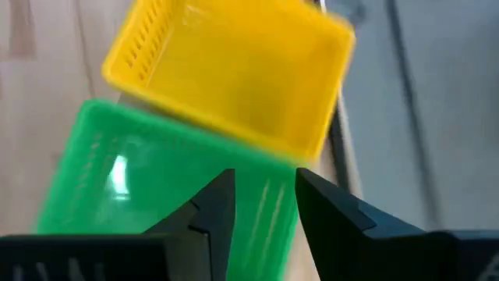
Check the distance from my fingertips to the yellow basket at x=236, y=62.
[a] 16.5 centimetres
[b] 28.8 centimetres
[a] 16.5 centimetres
pointing at the green basket at x=117, y=205: required horizontal and vertical move
[a] right 11.0 centimetres, up 5.8 centimetres
[b] right 11.0 centimetres, down 5.8 centimetres
[c] left 11.0 centimetres, down 5.8 centimetres
[d] left 11.0 centimetres, up 5.8 centimetres
[c] left 11.0 centimetres, down 5.8 centimetres
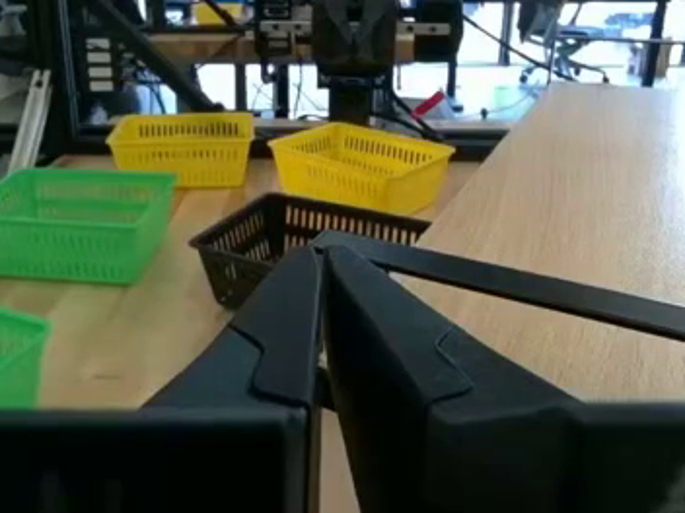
Check the distance from my fingertips to the black basket at x=283, y=222.
[a] 85.4 centimetres
[b] 40.5 centimetres
[b] 40.5 centimetres
